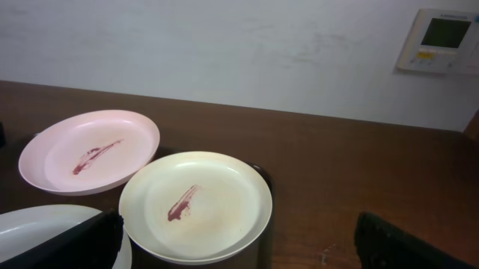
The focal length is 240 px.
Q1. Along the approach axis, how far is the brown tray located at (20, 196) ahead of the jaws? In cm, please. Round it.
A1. The brown tray located at (20, 196): 17cm.

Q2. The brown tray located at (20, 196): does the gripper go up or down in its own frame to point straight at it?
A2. Go down.

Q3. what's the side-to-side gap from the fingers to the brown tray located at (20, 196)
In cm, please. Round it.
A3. About 27cm to the left.

